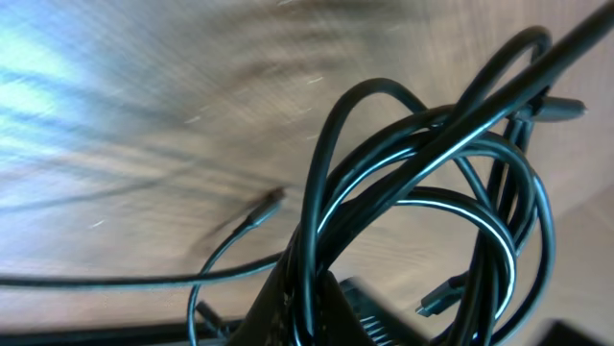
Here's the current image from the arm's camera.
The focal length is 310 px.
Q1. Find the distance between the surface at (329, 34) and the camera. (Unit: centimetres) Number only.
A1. 13.4

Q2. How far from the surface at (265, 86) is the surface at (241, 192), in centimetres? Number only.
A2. 7.5

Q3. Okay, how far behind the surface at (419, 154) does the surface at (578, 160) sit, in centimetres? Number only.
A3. 34.7

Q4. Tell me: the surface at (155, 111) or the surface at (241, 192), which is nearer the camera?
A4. surface at (155, 111)

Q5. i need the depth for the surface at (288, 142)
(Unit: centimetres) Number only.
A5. 17.5

